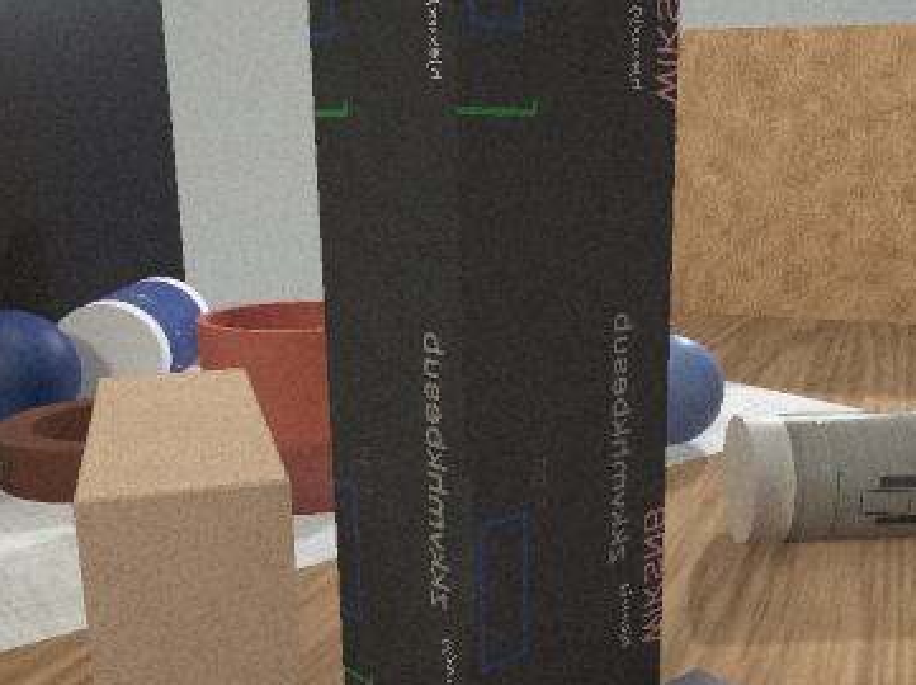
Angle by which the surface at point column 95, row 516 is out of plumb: 1°
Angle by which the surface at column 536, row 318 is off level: 90°
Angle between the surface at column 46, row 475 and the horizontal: 90°
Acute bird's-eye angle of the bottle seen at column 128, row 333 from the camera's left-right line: 90°
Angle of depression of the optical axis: 11°
